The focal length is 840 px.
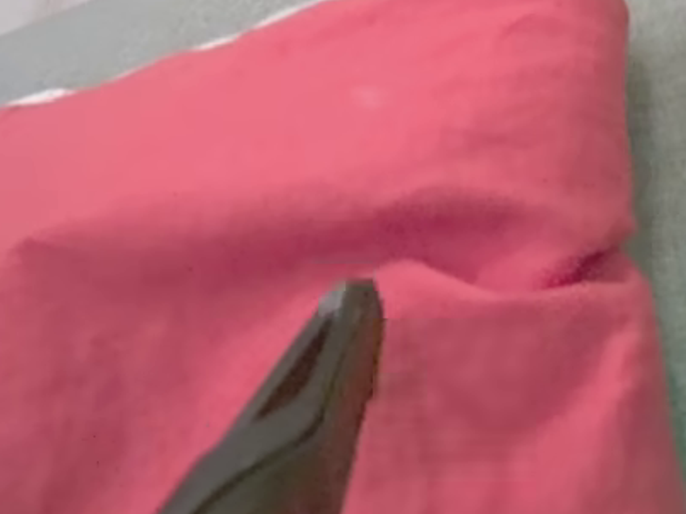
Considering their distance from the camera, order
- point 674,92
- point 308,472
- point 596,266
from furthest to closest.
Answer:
point 674,92 → point 596,266 → point 308,472

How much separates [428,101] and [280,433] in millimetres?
58

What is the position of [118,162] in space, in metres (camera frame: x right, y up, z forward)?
(-0.035, 0.015, 0.145)

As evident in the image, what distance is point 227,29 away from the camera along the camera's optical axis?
0.811 ft

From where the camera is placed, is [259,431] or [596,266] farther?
[596,266]

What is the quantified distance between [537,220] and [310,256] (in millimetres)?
32

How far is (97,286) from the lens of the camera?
128 mm

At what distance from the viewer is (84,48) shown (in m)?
0.288

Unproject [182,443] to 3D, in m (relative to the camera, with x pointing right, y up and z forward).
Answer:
(-0.021, -0.025, 0.121)

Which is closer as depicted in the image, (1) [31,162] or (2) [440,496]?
(2) [440,496]

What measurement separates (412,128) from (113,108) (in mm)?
69

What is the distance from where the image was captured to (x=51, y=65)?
0.289 meters

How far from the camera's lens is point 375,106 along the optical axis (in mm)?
129

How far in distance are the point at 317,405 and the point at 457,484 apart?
0.83 inches

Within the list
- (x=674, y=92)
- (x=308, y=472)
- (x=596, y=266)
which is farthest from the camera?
(x=674, y=92)

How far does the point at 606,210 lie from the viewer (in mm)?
112

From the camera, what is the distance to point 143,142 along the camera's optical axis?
0.484 feet

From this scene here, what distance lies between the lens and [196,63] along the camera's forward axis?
0.166m

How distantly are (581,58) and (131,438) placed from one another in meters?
0.084

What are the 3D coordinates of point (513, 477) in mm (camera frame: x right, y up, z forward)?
(20, -26, 96)

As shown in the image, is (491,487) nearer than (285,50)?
Yes

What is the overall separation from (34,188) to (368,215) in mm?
61

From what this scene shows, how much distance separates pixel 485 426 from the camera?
101mm
